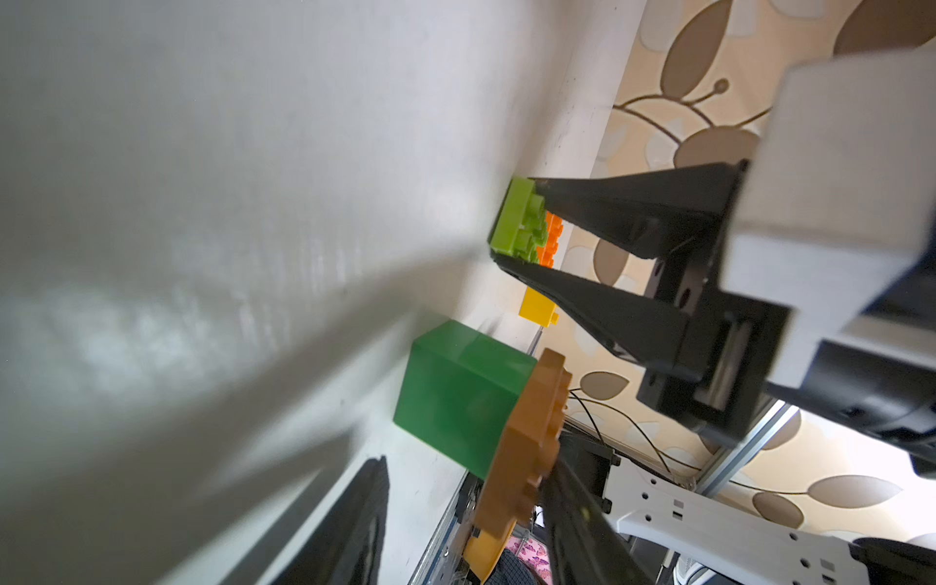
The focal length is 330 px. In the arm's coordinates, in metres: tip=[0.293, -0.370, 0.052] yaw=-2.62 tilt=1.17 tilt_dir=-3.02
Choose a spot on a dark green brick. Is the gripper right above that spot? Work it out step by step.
Dark green brick: pixel (456, 395)
Going straight down, the gripper lands at: (375, 427)
Gap right in the picture ~ 0.017 m
Gap up in the picture ~ 0.006 m
Picture right, in the arm's axes = (cos(yaw), sin(yaw)) = (cos(-2.62), sin(-2.62)) = (-0.867, -0.498)
Picture up, in the arm's axes = (-sin(yaw), cos(yaw)) = (0.498, -0.867)
Move = gap right * picture right + gap up * picture up = 0.017 * (-0.867, -0.498) + 0.006 * (0.498, -0.867) = (-0.012, -0.014) m
New position = tip + move = (0.293, -0.370) + (-0.012, -0.014) = (0.281, -0.384) m
Distance to move = sqrt((-0.012)**2 + (-0.014)**2) = 0.018 m
Lined up (within 0.02 m)? 0.018 < 0.02, so yes
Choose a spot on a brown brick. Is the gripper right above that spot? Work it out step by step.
Brown brick: pixel (527, 435)
Going straight down, the gripper lands at: (375, 427)
Gap right in the picture ~ 0.007 m
Gap up in the picture ~ 0.027 m (as if seen from straight overhead; perspective puts the point's pixel below the landing spot)
Picture right, in the arm's axes = (cos(yaw), sin(yaw)) = (cos(-2.62), sin(-2.62)) = (-0.867, -0.498)
Picture up, in the arm's axes = (-sin(yaw), cos(yaw)) = (0.498, -0.867)
Move = gap right * picture right + gap up * picture up = 0.007 * (-0.867, -0.498) + 0.027 * (0.498, -0.867) = (0.007, -0.027) m
New position = tip + move = (0.293, -0.370) + (0.007, -0.027) = (0.300, -0.397) m
Distance to move = sqrt(0.007**2 + (-0.027)**2) = 0.028 m
Lined up (within 0.02 m)? 0.028 >= 0.02, so no
